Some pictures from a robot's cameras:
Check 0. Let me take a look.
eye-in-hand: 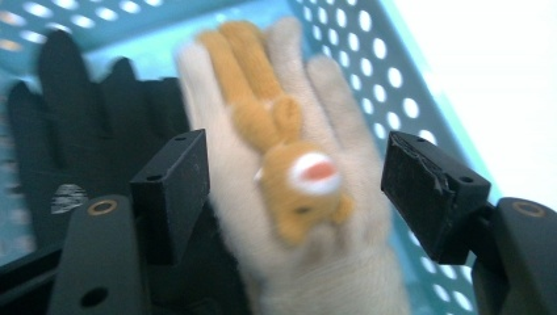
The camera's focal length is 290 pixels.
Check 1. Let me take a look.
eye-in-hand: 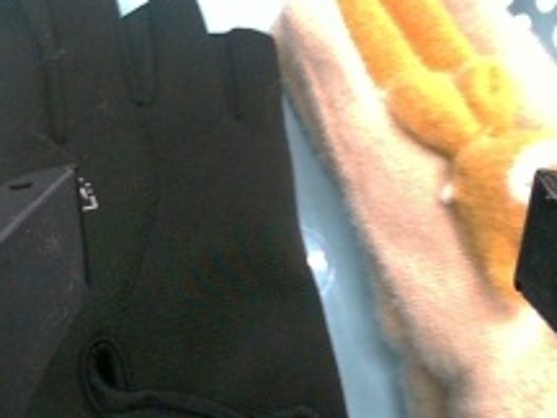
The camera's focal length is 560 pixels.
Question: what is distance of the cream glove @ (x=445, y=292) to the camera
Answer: 142 millimeters

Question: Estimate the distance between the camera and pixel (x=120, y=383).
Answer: 135 millimeters

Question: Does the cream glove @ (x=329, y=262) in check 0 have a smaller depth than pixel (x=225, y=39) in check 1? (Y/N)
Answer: Y

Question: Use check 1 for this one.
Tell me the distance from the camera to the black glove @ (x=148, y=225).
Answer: 148 millimeters

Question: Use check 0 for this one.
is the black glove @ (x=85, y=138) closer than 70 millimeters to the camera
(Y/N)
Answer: N

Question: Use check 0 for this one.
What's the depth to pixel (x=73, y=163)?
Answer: 142 millimeters

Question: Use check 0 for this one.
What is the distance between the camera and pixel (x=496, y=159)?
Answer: 190 millimeters

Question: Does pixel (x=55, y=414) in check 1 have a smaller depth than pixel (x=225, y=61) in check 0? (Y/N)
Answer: Y

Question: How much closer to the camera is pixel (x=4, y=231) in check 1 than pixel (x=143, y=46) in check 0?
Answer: 115 millimeters

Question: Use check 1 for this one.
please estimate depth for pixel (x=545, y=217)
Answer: 95 millimeters

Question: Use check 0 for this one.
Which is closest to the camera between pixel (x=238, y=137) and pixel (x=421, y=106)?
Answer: pixel (x=421, y=106)

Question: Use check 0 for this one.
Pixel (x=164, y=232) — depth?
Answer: 76 millimeters

